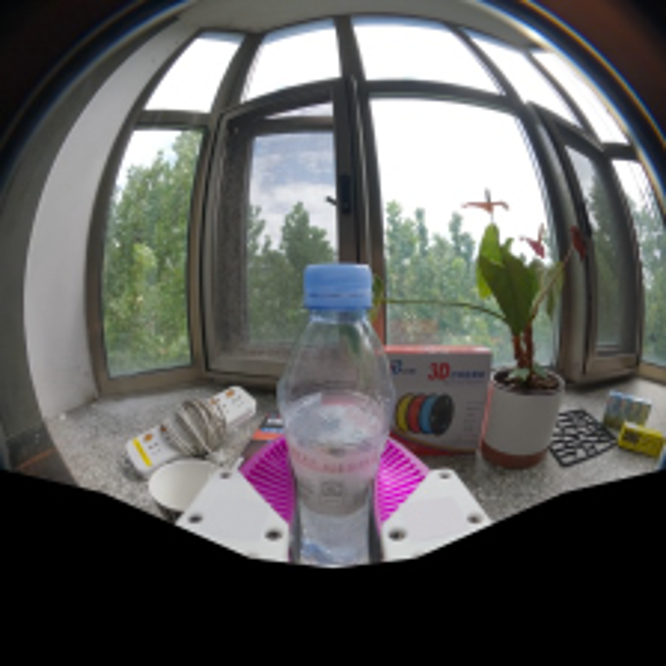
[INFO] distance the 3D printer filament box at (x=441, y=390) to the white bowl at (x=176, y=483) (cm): 42.6
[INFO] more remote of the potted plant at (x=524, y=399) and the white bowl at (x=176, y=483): potted plant
